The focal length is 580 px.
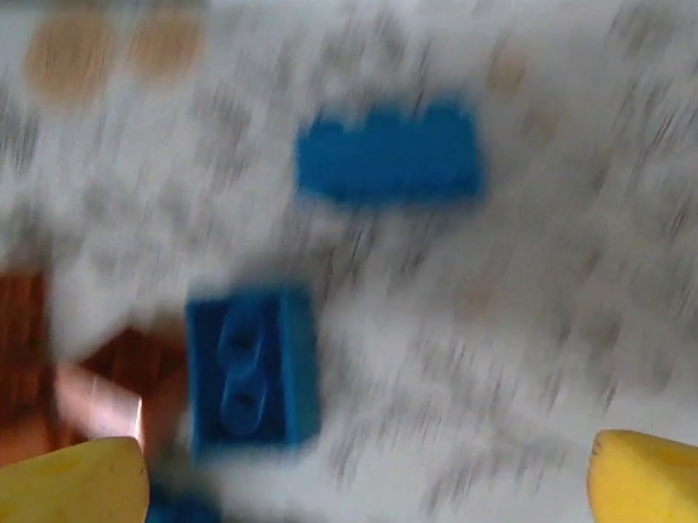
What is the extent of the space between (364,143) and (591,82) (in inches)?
2.75

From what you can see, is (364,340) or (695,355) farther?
(364,340)

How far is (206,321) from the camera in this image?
17.2cm

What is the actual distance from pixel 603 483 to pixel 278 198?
130mm

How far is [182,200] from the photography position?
0.200 m

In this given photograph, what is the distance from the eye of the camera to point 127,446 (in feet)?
0.291

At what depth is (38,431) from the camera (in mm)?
175

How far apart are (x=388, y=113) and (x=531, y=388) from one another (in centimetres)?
8.6

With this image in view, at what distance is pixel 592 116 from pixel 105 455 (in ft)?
0.484

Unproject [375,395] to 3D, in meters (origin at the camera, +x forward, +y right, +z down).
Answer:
(0.177, 0.008, 0.040)

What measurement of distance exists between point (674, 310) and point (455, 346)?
6.0cm

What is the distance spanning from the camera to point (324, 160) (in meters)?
0.152

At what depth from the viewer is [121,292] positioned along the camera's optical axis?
0.674ft

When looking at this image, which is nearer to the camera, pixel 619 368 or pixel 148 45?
pixel 619 368

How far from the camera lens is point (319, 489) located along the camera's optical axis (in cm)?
18.0

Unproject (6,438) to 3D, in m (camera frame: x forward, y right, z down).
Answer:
(0.176, -0.102, 0.053)

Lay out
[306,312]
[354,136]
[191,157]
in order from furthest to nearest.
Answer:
[191,157] → [306,312] → [354,136]

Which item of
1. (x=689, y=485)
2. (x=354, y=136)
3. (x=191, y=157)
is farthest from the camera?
(x=191, y=157)

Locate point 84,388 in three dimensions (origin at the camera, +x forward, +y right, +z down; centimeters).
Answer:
(16.7, -7.5, 3.6)

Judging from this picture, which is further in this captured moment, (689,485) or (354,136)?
(354,136)

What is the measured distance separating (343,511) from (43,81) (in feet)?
0.623

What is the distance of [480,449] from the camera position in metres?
0.167

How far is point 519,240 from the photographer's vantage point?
0.167 metres
